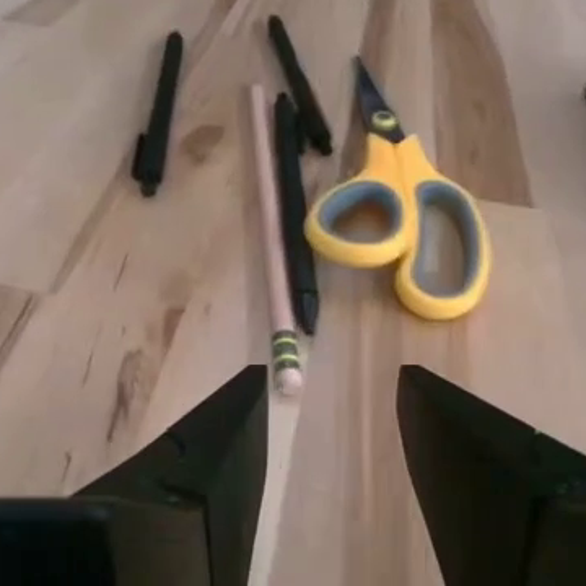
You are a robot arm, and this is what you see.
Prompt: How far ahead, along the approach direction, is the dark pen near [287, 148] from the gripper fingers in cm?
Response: 15.0 centimeters

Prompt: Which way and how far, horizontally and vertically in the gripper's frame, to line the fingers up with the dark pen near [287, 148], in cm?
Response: 1.2 centimeters to the left / 3.3 centimeters up

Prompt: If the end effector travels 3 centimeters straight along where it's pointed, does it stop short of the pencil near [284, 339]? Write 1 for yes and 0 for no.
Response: 1

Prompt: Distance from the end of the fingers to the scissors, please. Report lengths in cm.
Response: 12.4 centimeters

